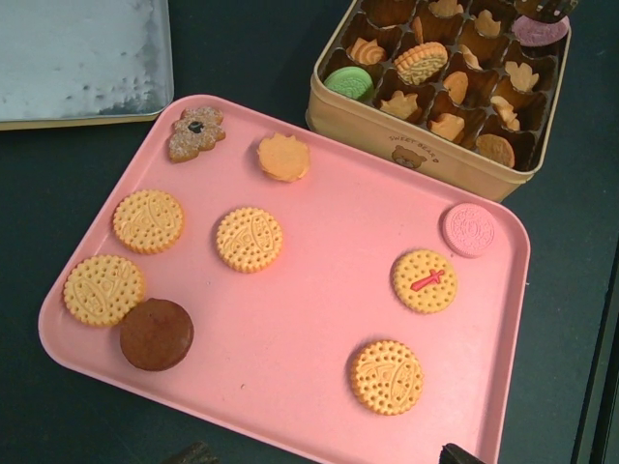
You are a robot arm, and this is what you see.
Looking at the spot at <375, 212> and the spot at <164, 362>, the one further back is the spot at <375, 212>.
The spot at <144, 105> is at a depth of 34.0 cm.
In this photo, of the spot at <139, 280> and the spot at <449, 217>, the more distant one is the spot at <449, 217>.
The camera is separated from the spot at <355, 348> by 28.7 cm.
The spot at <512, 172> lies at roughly 29.9 cm from the camera.
